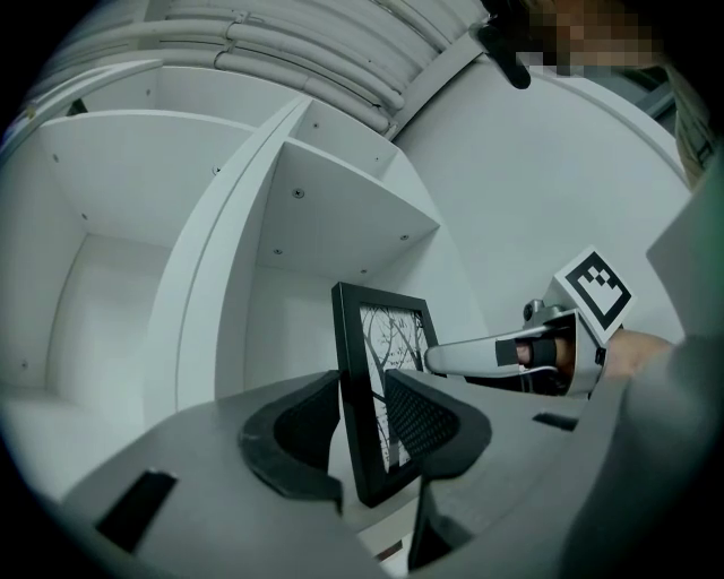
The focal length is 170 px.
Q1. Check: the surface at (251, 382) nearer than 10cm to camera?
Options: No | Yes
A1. No

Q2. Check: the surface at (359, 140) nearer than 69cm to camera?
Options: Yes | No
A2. Yes

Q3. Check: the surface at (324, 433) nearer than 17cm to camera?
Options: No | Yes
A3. Yes

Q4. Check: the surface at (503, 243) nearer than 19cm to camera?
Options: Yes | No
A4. No

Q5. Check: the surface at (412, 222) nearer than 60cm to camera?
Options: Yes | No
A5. Yes

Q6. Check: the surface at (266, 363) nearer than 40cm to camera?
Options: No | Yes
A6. Yes

